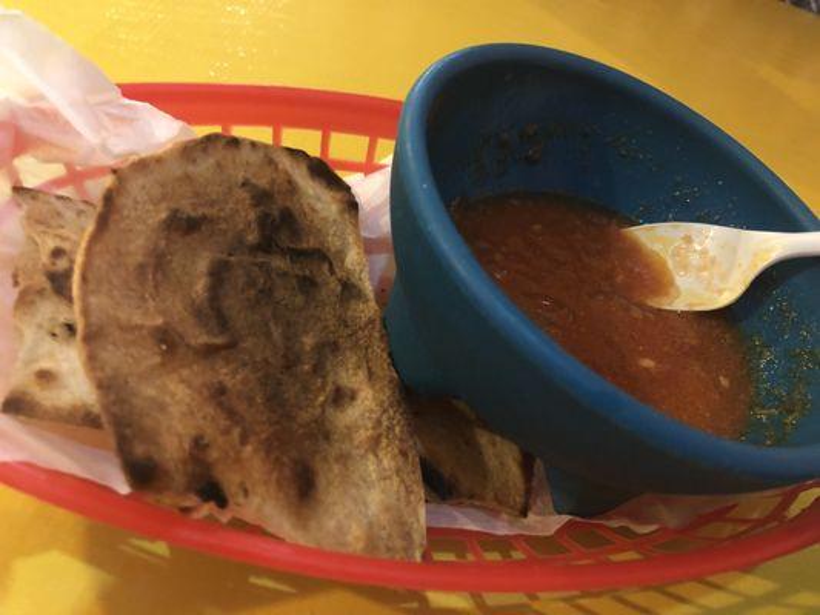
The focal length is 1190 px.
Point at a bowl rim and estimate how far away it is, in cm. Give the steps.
Position in the image: (522, 326)
Edge pixels: (433, 65), (774, 483)
Apparent size = sqrt((774 - 433)^2 + (483 - 65)^2) = 539 px
Physical size: about 12.2 cm
Distance from the camera = focal length * physical size / apparent size = 1190 * 12.2 / 539 = 26.9 cm
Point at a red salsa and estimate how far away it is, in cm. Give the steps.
Position in the image: (610, 305)
Edge pixels: (474, 200), (748, 412)
Apparent size = sqrt((748 - 474)^2 + (412 - 200)^2) = 346 px
Physical size: about 9.5 cm
Distance from the camera = focal length * physical size / apparent size = 1190 * 9.5 / 346 = 32.7 cm
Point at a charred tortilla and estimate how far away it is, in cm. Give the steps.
Position in the image: (248, 348)
Edge pixels: (150, 157), (356, 551)
Apparent size = sqrt((356 - 150)^2 + (551 - 157)^2) = 445 px
Physical size: about 11.2 cm
Distance from the camera = focal length * physical size / apparent size = 1190 * 11.2 / 445 = 30.0 cm
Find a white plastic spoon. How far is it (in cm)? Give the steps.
Position in the image: (717, 259)
Edge pixels: (625, 231), (819, 249)
Apparent size = sqrt((819 - 625)^2 + (249 - 231)^2) = 195 px
Physical size: about 5.6 cm
Distance from the camera = focal length * physical size / apparent size = 1190 * 5.6 / 195 = 34.2 cm
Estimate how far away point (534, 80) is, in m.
0.338
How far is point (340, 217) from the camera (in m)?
0.343
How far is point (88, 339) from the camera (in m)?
0.276
